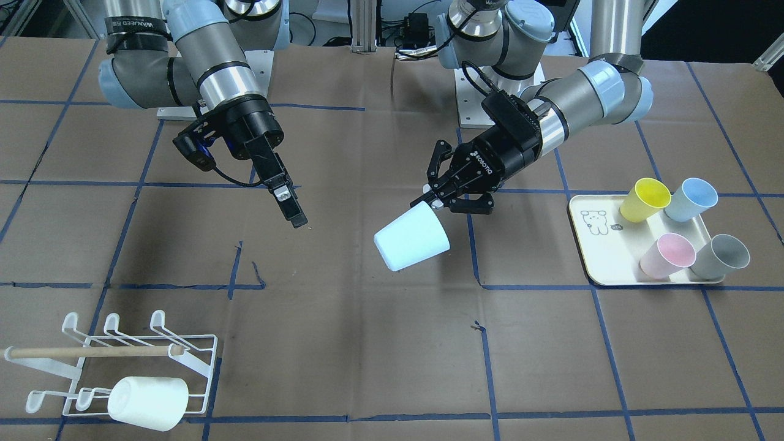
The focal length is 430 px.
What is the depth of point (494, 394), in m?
0.766
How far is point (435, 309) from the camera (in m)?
0.837
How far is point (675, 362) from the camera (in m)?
0.806
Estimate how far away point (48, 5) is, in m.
2.442
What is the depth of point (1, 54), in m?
1.126
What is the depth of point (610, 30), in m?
0.665
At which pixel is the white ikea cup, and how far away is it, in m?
(158, 403), 0.608 m
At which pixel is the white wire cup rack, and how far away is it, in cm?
(92, 367), 74.9 cm
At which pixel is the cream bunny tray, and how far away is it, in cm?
(613, 248), 91.9 cm
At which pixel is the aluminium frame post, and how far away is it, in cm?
(364, 11), 109.0 cm
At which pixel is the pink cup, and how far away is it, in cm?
(671, 252), 88.1 cm
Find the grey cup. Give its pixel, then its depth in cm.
(725, 253), 88.1 cm
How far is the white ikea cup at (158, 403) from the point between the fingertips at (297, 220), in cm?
33.4
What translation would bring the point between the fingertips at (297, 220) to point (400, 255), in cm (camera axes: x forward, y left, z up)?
-1.9, -13.8, -4.6
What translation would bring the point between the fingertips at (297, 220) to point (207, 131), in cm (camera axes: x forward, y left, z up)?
-0.6, 11.8, 11.8
